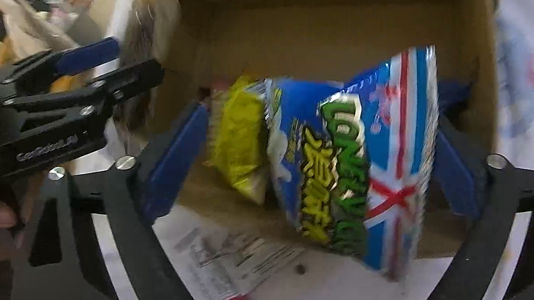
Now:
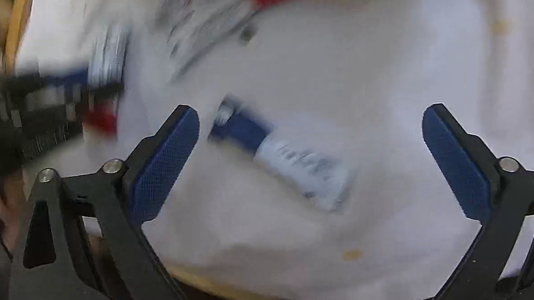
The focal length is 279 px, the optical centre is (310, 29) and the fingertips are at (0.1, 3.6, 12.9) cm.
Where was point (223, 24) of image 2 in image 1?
[281, 259]
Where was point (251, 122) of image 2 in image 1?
out of view
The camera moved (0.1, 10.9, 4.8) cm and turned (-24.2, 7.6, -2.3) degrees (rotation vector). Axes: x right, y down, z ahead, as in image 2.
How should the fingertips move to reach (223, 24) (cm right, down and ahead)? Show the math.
Match in image 1: (281, 259)
Lens distortion: too large to triangulate
Depth by eye ≈ 17.9 cm
Right of the camera ≈ -5.8 cm
Down from the camera ≈ -0.3 cm
From the fingertips = (right, down, depth) − fingertips = (-5.8, -0.3, 17.9) − (0.1, 3.6, 12.9) = (-5.9, -3.9, 5.0) cm
Is that point where the fingertips would close? no
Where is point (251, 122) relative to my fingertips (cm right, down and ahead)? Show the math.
Match in image 1: out of view, so can't triangulate
Depth by eye ≈ 15.6 cm
Right of the camera ≈ -3.5 cm
Down from the camera ≈ 5.5 cm
From the fingertips = (right, down, depth) − fingertips = (-3.5, 5.5, 15.6) − (0.1, 3.6, 12.9) = (-3.6, 1.9, 2.7) cm
Is that point where the fingertips would close? no
